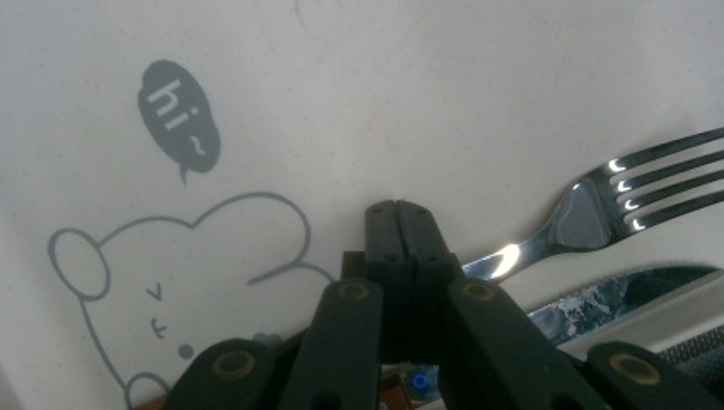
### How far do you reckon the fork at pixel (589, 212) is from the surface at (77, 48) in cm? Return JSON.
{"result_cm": 15.4}

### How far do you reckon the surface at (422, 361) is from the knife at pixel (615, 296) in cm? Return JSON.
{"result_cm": 7.7}

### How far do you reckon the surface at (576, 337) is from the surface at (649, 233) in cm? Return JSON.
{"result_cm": 4.0}

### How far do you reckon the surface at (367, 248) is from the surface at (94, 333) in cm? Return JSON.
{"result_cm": 9.1}

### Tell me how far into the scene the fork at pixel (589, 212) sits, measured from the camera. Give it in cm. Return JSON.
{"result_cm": 11.3}

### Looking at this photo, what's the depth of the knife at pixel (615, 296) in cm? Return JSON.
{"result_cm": 11.6}

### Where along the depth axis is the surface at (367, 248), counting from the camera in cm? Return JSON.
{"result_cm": 7.7}

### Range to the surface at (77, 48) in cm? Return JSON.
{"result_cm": 9.9}

